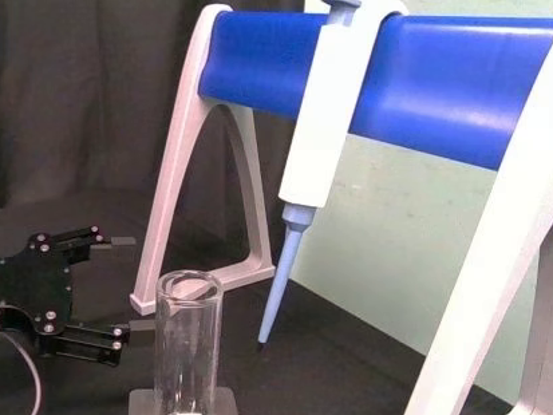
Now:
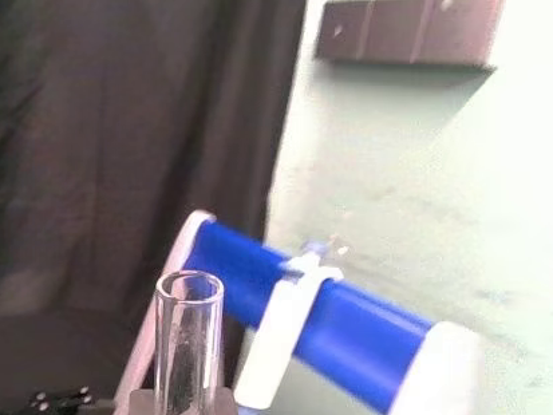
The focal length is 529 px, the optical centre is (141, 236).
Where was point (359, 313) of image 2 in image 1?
[443, 43]
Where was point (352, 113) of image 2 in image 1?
out of view
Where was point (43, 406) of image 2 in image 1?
[45, 247]
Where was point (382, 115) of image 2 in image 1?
out of view
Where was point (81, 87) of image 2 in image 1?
out of view
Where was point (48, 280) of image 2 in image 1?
[63, 158]
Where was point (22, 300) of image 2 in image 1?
[37, 183]
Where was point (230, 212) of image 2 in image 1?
hidden
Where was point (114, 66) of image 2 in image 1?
out of view
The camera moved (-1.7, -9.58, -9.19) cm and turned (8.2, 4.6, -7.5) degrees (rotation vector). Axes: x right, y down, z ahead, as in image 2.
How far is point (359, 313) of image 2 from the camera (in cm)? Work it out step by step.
Match in image 1: (443, 43)
Lens distortion: small
With the camera's turn undone = (443, 43) rotated by (-8.2, -4.6, 7.5) degrees = (396, 166)
Shift in y = 166 - 313 = -147 px
Pixels from centre = 166 - 236 = -70 px
Depth = (focal length × move down - pixels from centre × move ahead) / shift = (529 × (-9.58) - (-70) × (-9.19)) / (-147) = (-5067.82 - 643.3) / (-147) = -5711.12 / (-147) = 38.9 cm
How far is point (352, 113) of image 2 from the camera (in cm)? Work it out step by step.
Match in image 1: out of view, so can't triangulate
Depth by eye ≈ 82.3 cm
